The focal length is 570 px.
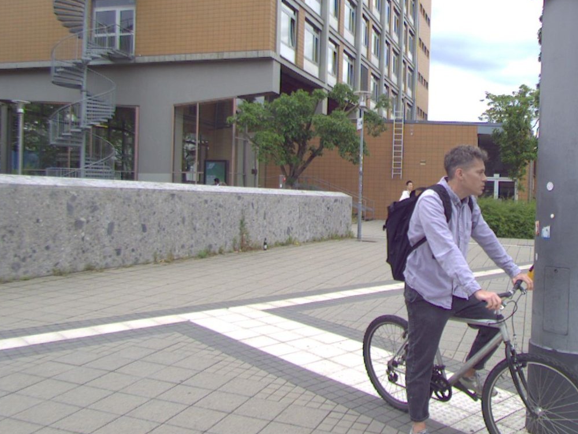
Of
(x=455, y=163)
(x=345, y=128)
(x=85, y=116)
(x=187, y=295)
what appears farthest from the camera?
(x=85, y=116)

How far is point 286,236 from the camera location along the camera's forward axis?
555 inches

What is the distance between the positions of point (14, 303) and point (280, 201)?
7.62 m

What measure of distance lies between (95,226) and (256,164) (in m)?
21.4

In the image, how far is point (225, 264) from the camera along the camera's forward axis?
1028 centimetres

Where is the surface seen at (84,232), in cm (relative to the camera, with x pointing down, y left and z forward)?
(22, 308, 923)

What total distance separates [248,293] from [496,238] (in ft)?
15.5

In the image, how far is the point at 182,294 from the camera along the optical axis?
7462 millimetres

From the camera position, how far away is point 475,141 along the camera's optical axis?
3.10 meters

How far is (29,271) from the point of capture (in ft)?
27.9

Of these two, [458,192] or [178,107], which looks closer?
[458,192]

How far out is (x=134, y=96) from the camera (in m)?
30.5

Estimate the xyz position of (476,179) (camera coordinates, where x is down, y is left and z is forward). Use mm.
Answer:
(-203, -1062, 3133)

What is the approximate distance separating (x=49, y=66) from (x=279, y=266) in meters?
22.7

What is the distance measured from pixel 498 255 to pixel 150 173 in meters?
28.3

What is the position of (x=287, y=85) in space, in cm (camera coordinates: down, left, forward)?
(-715, 0, 3264)

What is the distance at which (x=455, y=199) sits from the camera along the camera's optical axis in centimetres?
322

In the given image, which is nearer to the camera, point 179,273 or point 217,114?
point 179,273

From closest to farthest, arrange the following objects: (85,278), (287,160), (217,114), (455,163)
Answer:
1. (455,163)
2. (85,278)
3. (287,160)
4. (217,114)

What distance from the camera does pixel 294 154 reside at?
2722cm

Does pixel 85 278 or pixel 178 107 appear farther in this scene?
pixel 178 107

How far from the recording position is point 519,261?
11.0ft

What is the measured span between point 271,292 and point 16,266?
349 cm
